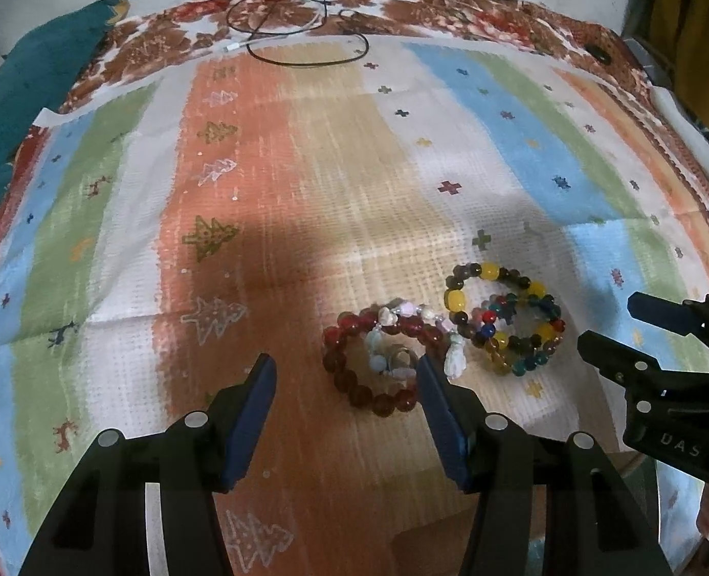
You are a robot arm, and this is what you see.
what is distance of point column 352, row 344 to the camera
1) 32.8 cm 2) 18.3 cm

2

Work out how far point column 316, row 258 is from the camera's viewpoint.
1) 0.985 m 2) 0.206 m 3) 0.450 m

2

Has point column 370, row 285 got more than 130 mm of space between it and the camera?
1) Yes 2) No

1

